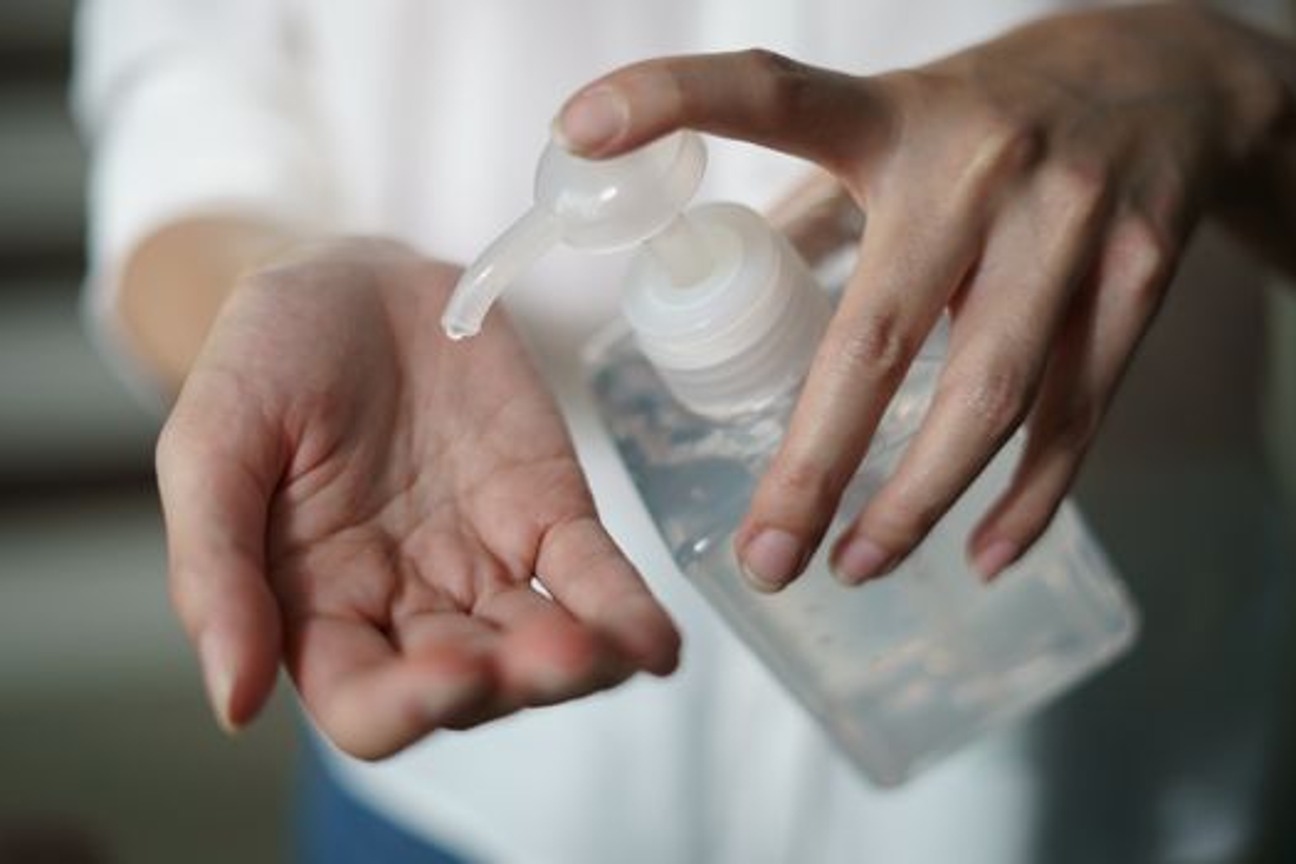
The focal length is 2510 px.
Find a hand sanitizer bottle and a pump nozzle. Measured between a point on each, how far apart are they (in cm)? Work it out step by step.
Hand sanitizer bottle: at (734, 425), depth ≈ 45.9 cm
Pump nozzle: at (591, 218), depth ≈ 40.7 cm
Difference in the image plane ≈ 4.2 cm
Depth difference = 45.9 - 40.7 = 5.2 cm
Distance = √(difference in the image plane² + depth difference²) = √(4.2² + 5.2²) = 6.7 cm
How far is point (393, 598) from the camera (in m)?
0.409
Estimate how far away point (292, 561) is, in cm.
41.0
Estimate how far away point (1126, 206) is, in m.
0.451
